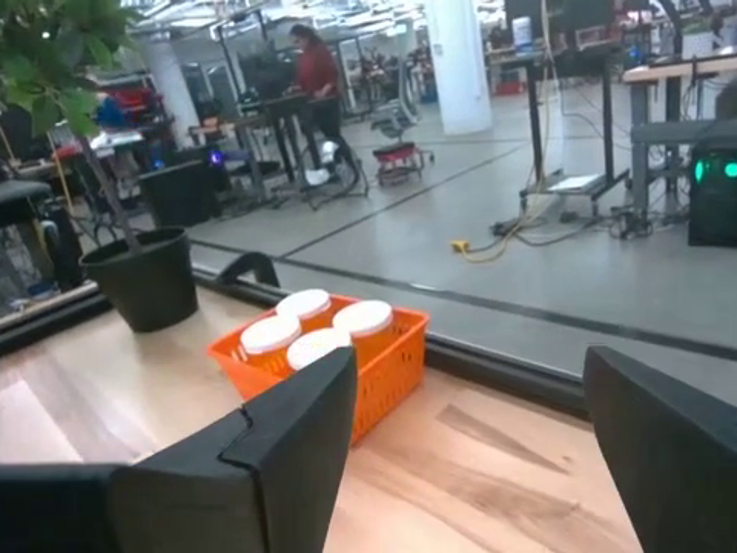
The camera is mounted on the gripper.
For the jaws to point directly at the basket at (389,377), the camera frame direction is down.
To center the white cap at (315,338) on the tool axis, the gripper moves 8.8 centimeters left and 10.9 centimeters down.
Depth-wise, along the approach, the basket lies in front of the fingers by 21.3 centimeters.
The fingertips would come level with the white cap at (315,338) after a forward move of 22.3 centimeters.
